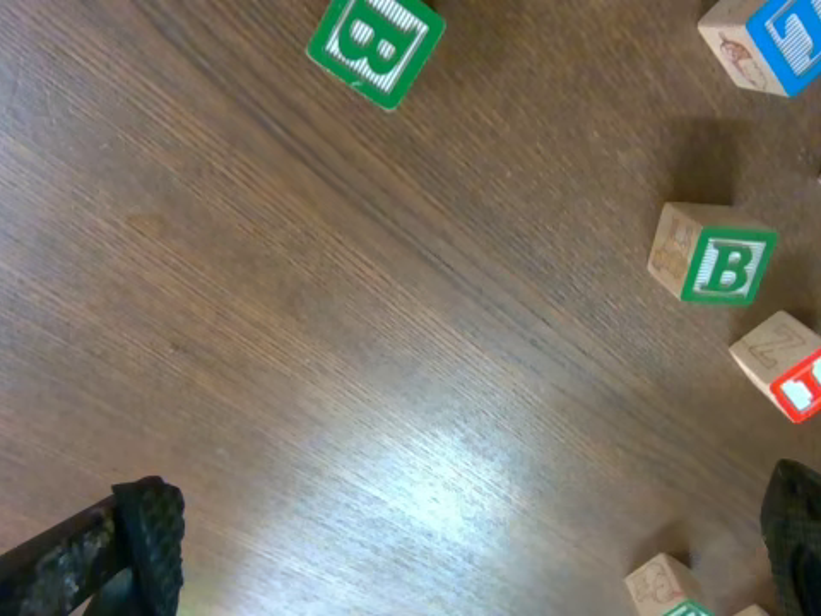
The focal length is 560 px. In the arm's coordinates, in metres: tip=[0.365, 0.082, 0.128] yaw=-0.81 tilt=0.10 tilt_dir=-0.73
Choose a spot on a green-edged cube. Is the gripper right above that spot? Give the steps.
Green-edged cube: at (712, 242)
Spot straight below the gripper: (420, 244)
Error right in the image ≈ 0.102 m
Error up in the image ≈ 0.009 m
Image right, in the arm's axes = (cos(yaw), sin(yaw)) = (cos(-0.81), sin(-0.81)) = (0.689, -0.724)
Image up, in the arm's axes = (-sin(yaw), cos(yaw)) = (0.724, 0.689)
Move = error right * image right + error up * image up = 0.102 * (0.689, -0.724) + 0.009 * (0.724, 0.689) = (0.077, -0.068) m
Goal = tip + move = (0.365, 0.082) + (0.077, -0.068) = (0.442, 0.014) m
Length of the move = sqrt(0.077^2 + (-0.068)^2) = 0.103 m
Lined up (within 0.02 m)? 0.103 >= 0.02, so no
